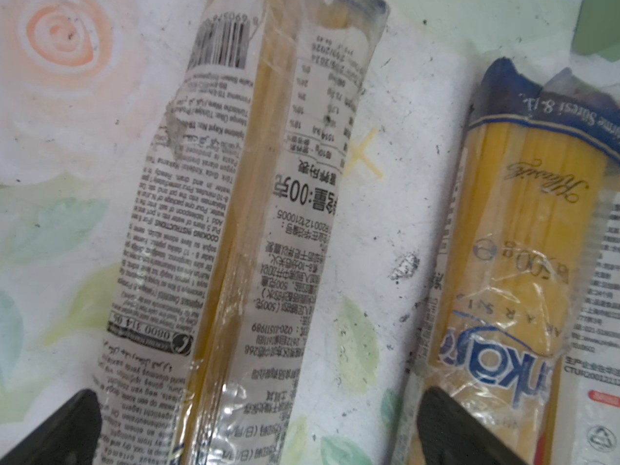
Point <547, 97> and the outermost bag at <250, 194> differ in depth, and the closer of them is the outermost bag at <250, 194>.
